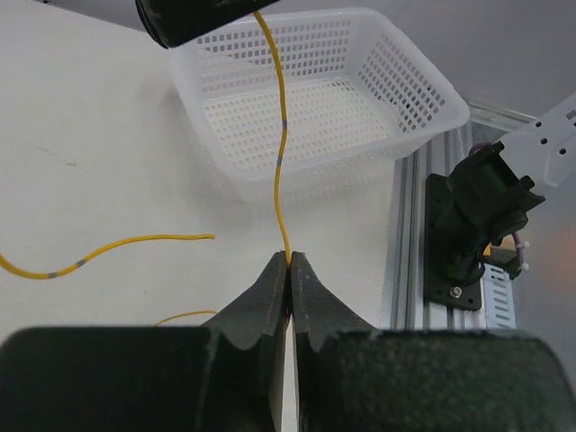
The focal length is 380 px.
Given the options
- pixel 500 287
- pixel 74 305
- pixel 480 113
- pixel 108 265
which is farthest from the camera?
pixel 480 113

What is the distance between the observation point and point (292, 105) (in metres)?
0.597

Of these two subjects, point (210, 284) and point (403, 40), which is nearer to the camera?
point (210, 284)

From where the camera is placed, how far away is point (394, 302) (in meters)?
0.444

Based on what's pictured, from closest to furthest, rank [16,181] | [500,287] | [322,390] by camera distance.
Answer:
[322,390], [16,181], [500,287]

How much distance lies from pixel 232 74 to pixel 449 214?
1.190 feet

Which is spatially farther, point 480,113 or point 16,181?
point 480,113

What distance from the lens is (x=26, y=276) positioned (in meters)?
0.383

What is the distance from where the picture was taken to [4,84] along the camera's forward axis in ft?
1.734

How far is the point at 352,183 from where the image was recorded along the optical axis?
531 millimetres

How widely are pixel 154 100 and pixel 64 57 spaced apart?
0.542 feet

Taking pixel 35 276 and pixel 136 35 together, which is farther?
pixel 136 35

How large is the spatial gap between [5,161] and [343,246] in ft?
1.409

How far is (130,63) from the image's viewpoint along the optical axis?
0.595m

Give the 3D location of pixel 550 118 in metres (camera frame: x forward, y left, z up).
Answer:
(0.346, -0.241, 0.089)

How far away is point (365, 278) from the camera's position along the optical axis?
1.490ft

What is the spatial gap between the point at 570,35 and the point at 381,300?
0.494m

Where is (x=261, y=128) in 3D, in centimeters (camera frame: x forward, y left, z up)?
(55.8, 4.4, 12.9)

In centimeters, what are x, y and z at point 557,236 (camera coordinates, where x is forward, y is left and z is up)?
(54.7, -39.1, -3.0)

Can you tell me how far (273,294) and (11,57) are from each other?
0.665 m

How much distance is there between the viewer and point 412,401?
3.0 cm

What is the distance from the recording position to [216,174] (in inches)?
19.55

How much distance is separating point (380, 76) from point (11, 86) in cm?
54.7
